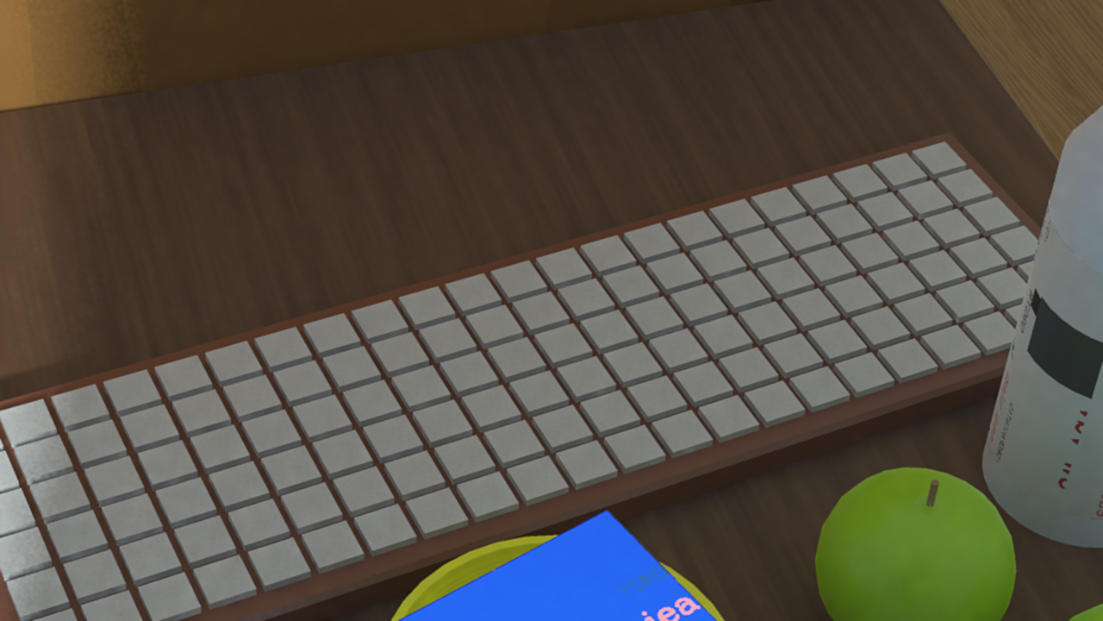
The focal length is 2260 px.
<question>Give me the depth of the keyboard near (513,398).
1) 21.7 cm
2) 42.0 cm
3) 81.3 cm</question>
<answer>3</answer>
<question>How far away does pixel (177,605) sit from the point where this was shot?
1) 44.7 cm
2) 73.2 cm
3) 120.0 cm</question>
<answer>2</answer>
<question>What is the depth value of pixel (723,403)?
1) 81.3 cm
2) 123.1 cm
3) 53.7 cm
4) 186.3 cm</question>
<answer>1</answer>
<question>I wonder if pixel (247,442) is further away from the camera than pixel (678,21).
1) Yes
2) No</question>
<answer>2</answer>
<question>Let me check the distance from the keyboard near (513,398) to pixel (247,442).
1) 9.6 cm
2) 2.4 cm
3) 1.2 cm
4) 4.8 cm</question>
<answer>1</answer>
<question>Pixel (731,215) from pixel (678,21), distance?
1) 8.4 cm
2) 4.6 cm
3) 15.4 cm
4) 28.0 cm</question>
<answer>3</answer>
<question>What depth does the camera see pixel (731,215) at?
1) 89.0 cm
2) 56.4 cm</question>
<answer>1</answer>
<question>need distance pixel (869,373) to pixel (723,403)
1) 5.8 cm
2) 10.3 cm
3) 18.3 cm
4) 32.6 cm</question>
<answer>1</answer>
